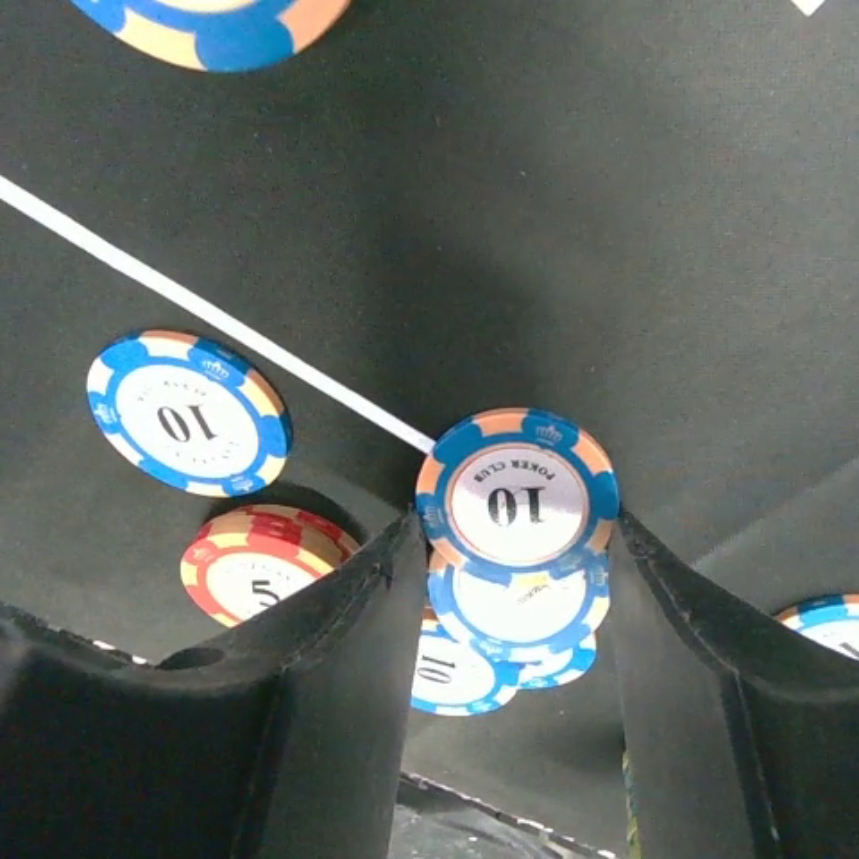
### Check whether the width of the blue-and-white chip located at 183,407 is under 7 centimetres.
Yes

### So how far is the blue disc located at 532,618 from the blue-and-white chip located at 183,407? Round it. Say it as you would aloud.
Eight centimetres

